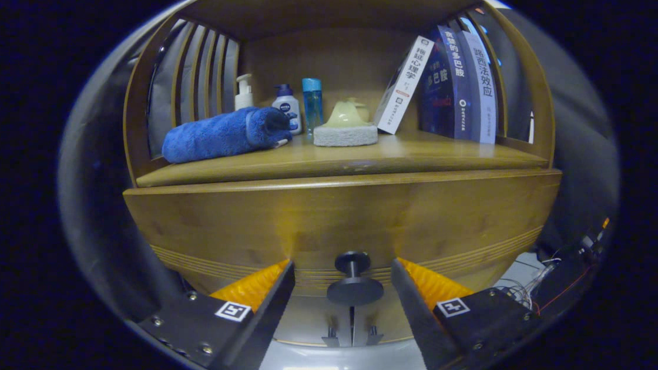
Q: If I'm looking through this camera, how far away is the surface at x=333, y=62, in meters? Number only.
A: 0.391
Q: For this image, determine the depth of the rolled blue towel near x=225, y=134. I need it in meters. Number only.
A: 0.187
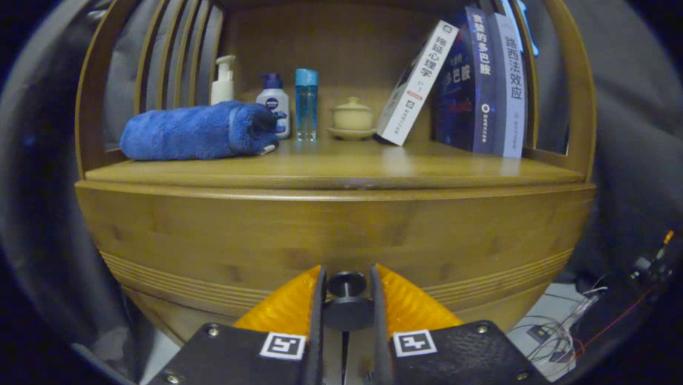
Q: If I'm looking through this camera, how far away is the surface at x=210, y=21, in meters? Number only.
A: 0.320
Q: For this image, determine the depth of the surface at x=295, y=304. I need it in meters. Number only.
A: 0.103
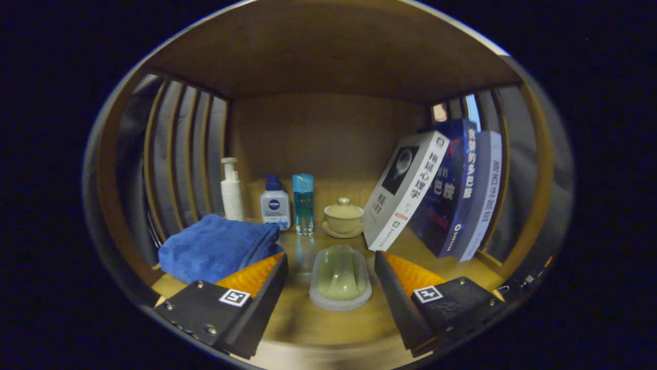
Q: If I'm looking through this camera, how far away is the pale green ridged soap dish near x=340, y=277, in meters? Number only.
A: 0.157
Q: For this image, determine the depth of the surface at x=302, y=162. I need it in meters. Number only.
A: 0.380
